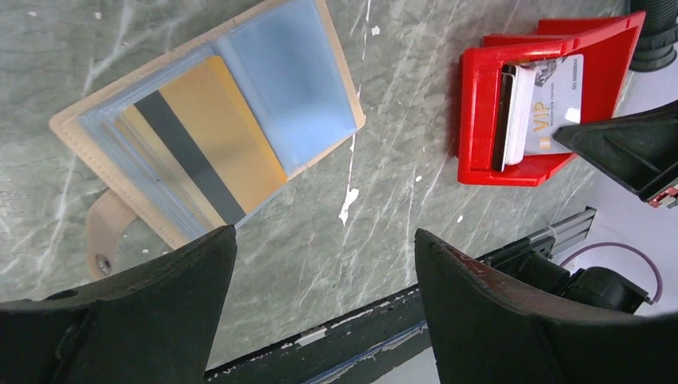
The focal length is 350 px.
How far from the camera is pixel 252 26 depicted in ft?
0.609

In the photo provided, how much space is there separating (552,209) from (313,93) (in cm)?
52.0

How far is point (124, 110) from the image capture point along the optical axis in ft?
0.508

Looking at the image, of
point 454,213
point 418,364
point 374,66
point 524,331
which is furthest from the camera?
point 418,364

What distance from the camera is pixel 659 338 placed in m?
0.040

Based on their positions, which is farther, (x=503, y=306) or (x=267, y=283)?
(x=267, y=283)

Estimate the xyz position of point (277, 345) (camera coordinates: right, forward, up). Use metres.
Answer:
(-0.053, 0.303, -0.133)

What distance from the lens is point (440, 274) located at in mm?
110

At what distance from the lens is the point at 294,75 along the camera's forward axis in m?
0.203

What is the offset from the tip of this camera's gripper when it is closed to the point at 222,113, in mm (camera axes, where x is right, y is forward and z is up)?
(-55, 34, 60)

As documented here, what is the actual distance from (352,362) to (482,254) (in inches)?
9.09

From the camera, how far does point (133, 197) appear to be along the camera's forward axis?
0.612 feet

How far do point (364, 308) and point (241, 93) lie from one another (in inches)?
10.05

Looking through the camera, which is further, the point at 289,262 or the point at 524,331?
the point at 289,262

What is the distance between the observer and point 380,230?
32.6 cm

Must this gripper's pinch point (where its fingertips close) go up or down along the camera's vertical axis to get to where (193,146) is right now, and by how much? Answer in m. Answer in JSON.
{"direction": "up", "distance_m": 0.042}

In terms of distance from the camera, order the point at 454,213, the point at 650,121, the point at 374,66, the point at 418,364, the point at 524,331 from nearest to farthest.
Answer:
the point at 524,331 → the point at 374,66 → the point at 650,121 → the point at 454,213 → the point at 418,364

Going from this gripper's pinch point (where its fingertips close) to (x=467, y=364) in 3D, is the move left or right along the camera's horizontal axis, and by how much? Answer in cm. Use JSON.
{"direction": "right", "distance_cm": 3.9}

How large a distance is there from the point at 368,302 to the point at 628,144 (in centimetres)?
27.3

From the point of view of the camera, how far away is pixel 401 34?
10.10 inches

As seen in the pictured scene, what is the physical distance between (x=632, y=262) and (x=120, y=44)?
2.853 feet

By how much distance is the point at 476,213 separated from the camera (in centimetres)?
42.1

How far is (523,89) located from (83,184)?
12.20 inches

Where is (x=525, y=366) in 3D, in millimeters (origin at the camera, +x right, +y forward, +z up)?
(34, 62, -31)

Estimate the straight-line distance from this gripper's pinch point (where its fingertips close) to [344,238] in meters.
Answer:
0.154

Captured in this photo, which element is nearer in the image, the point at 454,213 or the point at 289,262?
the point at 289,262

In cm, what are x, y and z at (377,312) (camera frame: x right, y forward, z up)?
(4.3, 37.3, -12.8)
